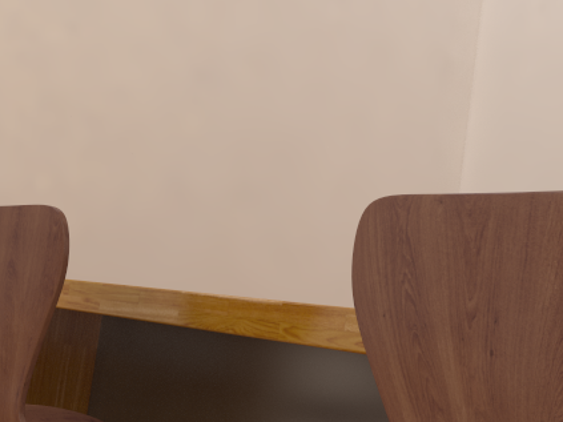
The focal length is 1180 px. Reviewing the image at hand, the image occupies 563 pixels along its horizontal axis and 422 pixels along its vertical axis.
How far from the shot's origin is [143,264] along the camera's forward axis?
13.4 feet

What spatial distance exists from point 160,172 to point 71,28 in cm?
59

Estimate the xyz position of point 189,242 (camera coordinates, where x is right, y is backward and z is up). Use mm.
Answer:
(-327, -4177, -113)

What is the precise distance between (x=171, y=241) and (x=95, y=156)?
415 millimetres

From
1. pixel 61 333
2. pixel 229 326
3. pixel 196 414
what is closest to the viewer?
pixel 229 326

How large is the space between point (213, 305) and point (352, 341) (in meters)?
0.30

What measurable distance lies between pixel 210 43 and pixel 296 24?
391 millimetres

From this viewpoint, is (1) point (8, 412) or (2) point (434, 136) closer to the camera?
(1) point (8, 412)

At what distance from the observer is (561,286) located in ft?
2.61

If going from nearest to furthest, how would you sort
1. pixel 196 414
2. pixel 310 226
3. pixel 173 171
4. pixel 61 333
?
pixel 196 414
pixel 61 333
pixel 173 171
pixel 310 226

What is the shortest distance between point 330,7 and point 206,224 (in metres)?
1.00

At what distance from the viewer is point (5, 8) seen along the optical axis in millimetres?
3781

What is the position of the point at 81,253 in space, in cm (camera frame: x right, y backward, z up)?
(-67, -393, -14)

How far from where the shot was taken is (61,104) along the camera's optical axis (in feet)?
12.8

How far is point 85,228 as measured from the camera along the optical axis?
3.94 metres

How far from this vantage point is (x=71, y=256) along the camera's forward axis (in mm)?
3912

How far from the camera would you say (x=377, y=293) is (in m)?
0.97

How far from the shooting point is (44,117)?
3858 mm

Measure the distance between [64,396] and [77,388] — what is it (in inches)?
1.8

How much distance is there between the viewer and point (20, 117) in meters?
3.81

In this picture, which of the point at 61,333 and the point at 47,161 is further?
the point at 47,161

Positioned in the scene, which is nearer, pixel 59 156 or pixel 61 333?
pixel 61 333

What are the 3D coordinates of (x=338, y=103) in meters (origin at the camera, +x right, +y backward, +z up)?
(0.22, -4.57, 0.42)
